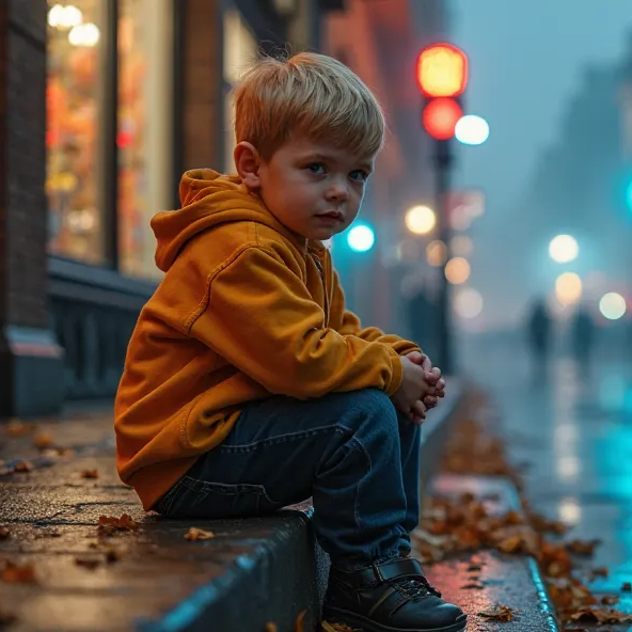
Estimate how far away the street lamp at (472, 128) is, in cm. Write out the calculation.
Opposite edges: (454, 130), (489, 130)
Physical size ≈ 29.7 cm
Size in the image = 489 - 454 = 35 px
Focal length ≈ 1250 px
Depth = focal length · physical size / size in the image = 1250 · 29.7 / 35 = 1060.7 cm
